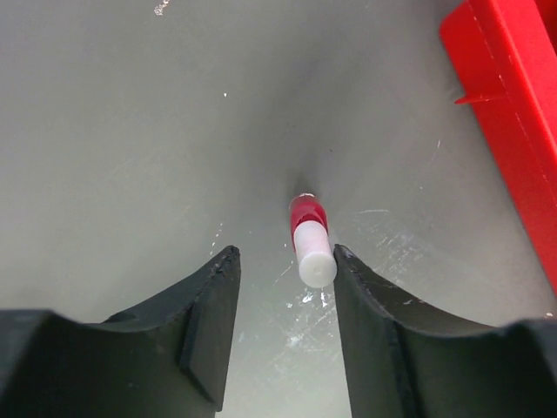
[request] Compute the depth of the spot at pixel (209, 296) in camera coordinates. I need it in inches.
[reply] 3.7in
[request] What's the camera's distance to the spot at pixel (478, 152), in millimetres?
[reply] 204mm
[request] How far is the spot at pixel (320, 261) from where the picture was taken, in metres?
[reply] 0.129m
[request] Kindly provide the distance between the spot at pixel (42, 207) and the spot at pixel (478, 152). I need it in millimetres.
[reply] 272mm
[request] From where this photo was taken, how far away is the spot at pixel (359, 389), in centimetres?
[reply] 9.6cm
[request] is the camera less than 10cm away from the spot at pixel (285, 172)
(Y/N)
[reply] N
